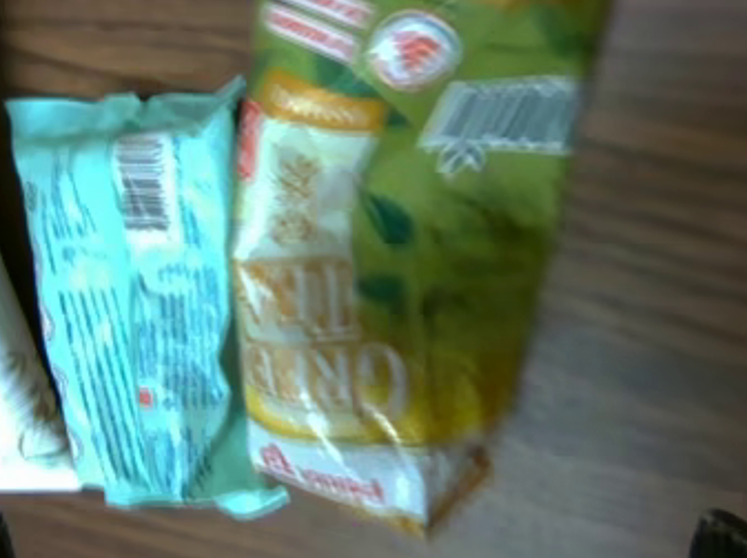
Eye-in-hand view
Question: which direction should the gripper slide sideways so it gets farther from the green packet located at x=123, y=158?
A) right
B) left
Answer: A

Question: Should the gripper move down or up in the image if it needs to close in on the green packet?
A) up
B) down
Answer: A

